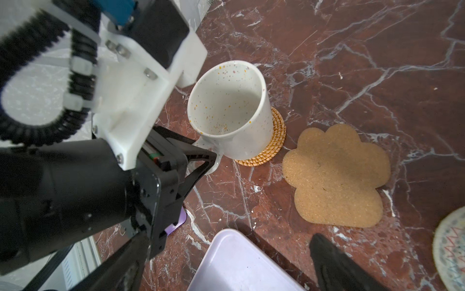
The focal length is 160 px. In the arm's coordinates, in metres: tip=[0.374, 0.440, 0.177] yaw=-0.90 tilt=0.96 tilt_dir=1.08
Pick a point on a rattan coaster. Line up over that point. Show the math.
Rattan coaster: at (267, 157)
Where the gripper would land: (283, 225)
Error right in the image ~ -0.010 m
Error up in the image ~ 0.092 m
Image right, in the arm's axes = (cos(yaw), sin(yaw)) = (cos(-0.90), sin(-0.90)) = (0.622, -0.783)
Image up, in the arm's axes = (-sin(yaw), cos(yaw)) = (0.783, 0.622)
Move = error right * image right + error up * image up = -0.010 * (0.622, -0.783) + 0.092 * (0.783, 0.622) = (0.066, 0.065) m
Goal = tip + move = (0.374, 0.440) + (0.066, 0.065) = (0.440, 0.505) m
Distance to move = sqrt(0.066**2 + 0.065**2) = 0.093 m
Lined up before the move (within 0.02 m)? 0.093 >= 0.02, so no
